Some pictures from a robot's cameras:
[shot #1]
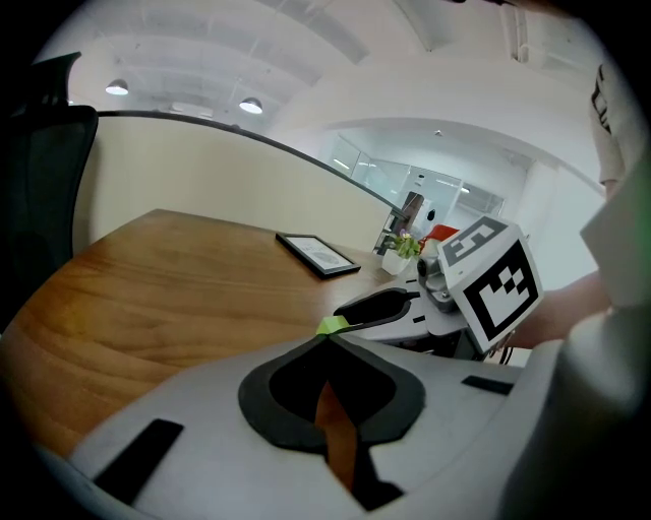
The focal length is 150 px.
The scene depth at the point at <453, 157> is 2.3 meters.
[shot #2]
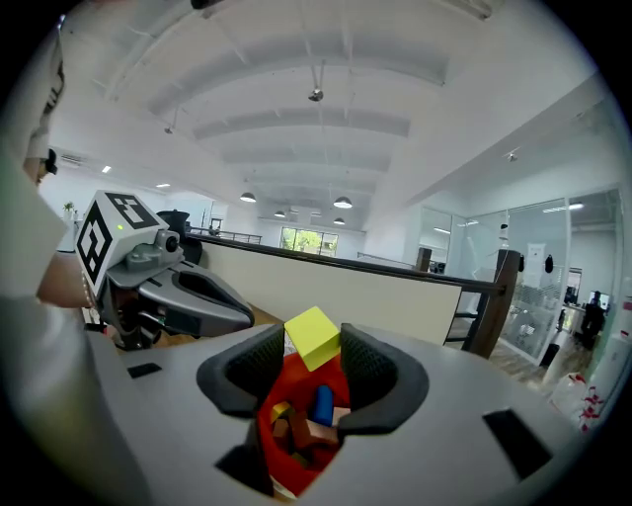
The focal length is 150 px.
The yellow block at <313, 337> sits 0.1 meters from the camera.
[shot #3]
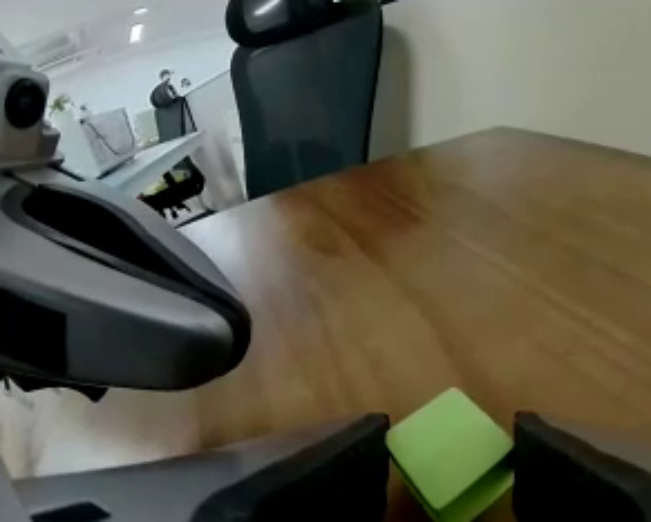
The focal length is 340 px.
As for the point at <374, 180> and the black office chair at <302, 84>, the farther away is the black office chair at <302, 84>.
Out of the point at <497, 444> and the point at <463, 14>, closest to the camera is the point at <497, 444>.
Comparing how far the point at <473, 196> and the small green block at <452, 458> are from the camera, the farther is the point at <473, 196>.
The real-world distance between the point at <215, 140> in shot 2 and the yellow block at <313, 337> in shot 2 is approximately 5.4 meters.
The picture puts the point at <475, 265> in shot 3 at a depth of 0.2 meters.
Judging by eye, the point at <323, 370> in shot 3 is 0.2 meters from the camera.
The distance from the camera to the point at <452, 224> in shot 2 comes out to 2.8 meters.
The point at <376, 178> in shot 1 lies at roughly 3.7 meters from the camera.
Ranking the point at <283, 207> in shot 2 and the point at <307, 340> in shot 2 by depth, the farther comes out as the point at <283, 207> in shot 2.
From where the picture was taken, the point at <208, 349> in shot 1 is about 0.1 meters away.
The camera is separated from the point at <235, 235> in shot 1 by 0.3 meters.
